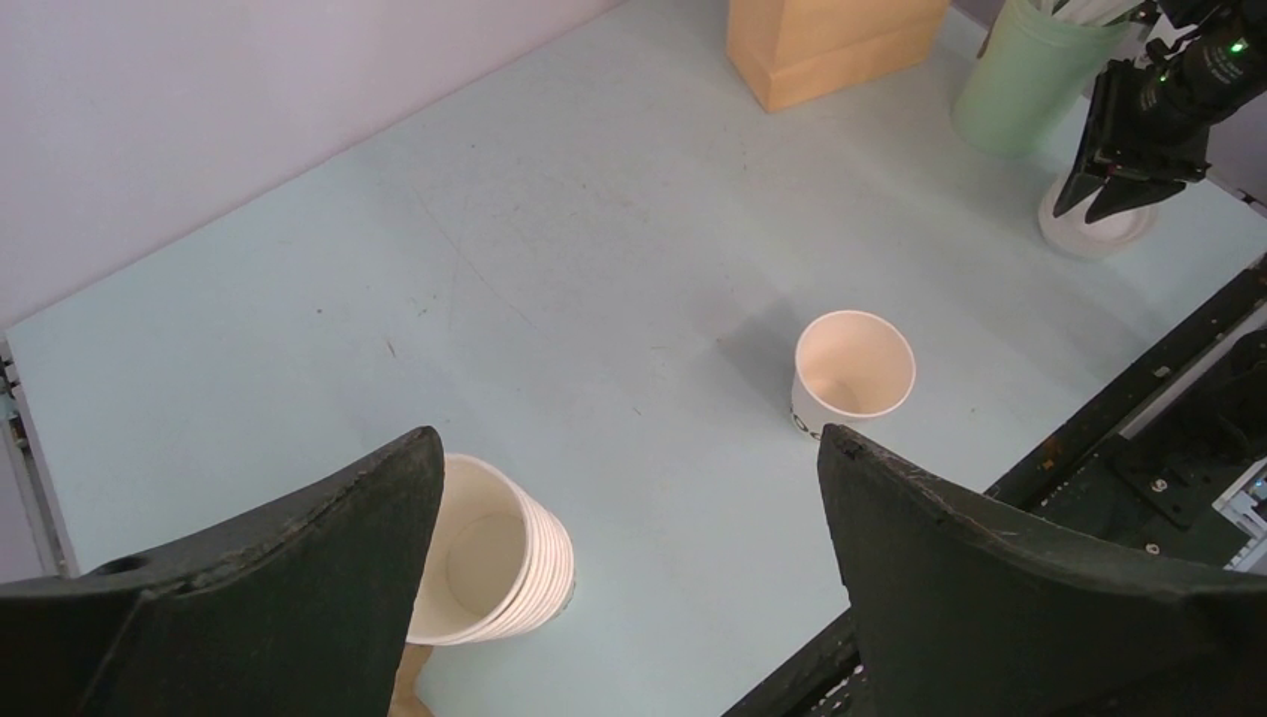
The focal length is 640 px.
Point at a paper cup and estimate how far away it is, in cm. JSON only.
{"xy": [855, 359], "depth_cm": 53.7}
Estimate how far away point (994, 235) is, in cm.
64.8
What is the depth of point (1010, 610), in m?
0.07
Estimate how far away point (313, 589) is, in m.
0.09
